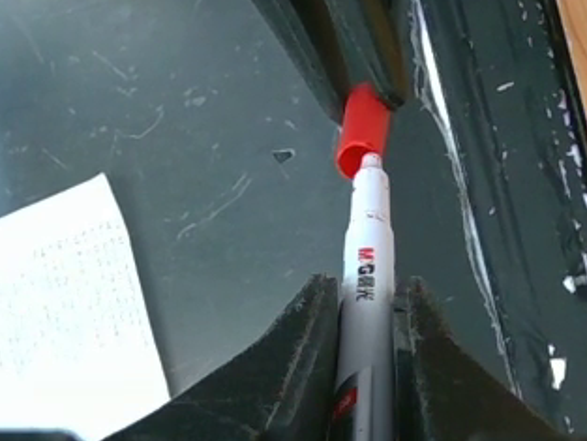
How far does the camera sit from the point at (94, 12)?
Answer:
566 mm
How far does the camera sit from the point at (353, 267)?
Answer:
150 mm
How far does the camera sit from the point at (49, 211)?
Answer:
600 mm
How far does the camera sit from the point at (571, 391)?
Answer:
392 mm
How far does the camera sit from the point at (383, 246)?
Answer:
155 mm
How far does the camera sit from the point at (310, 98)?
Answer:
467 mm
